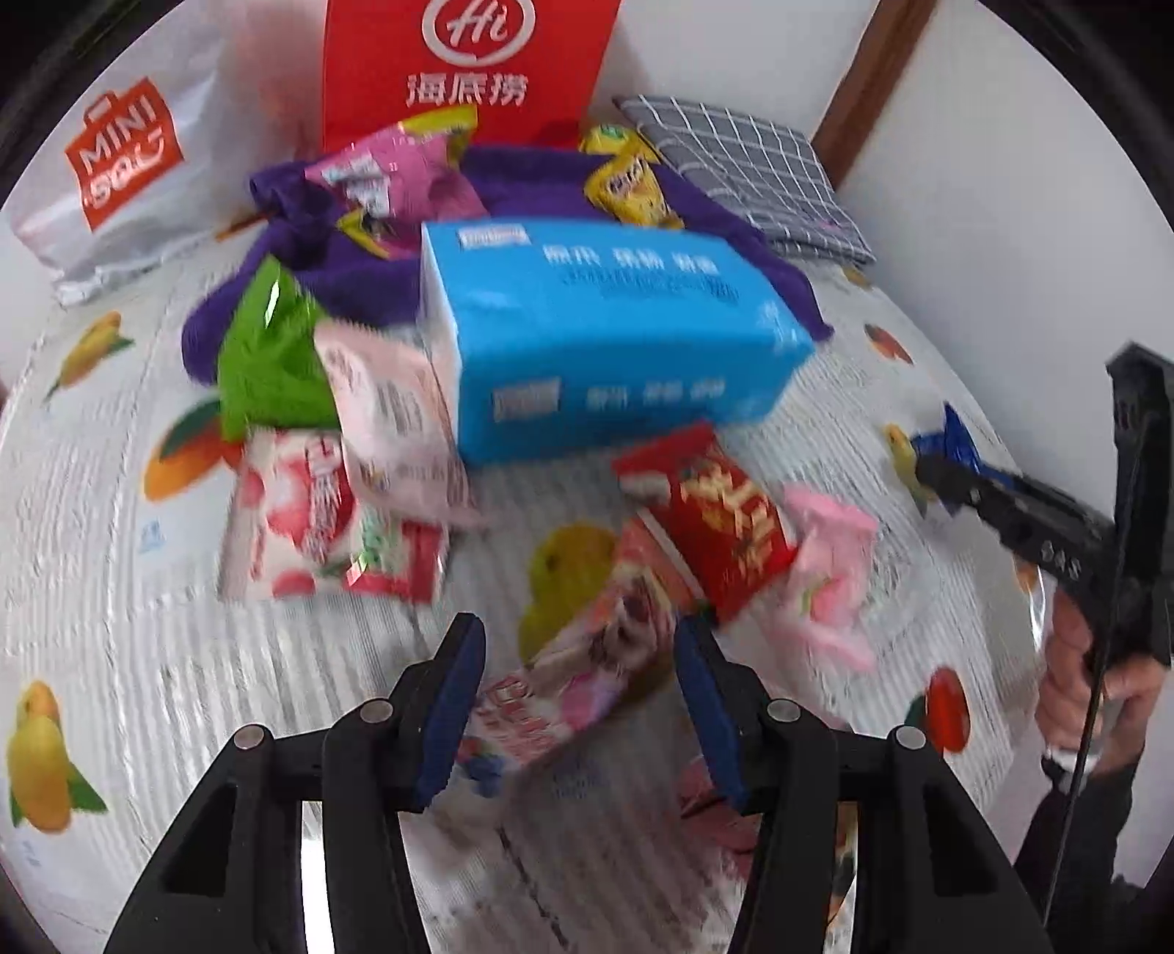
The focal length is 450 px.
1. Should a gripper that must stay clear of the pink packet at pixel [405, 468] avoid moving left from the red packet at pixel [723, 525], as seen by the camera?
Yes
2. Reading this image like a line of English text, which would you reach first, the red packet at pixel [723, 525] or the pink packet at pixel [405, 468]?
The pink packet
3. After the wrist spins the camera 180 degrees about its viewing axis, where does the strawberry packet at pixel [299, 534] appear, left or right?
Right
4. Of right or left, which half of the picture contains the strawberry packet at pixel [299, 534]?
Left
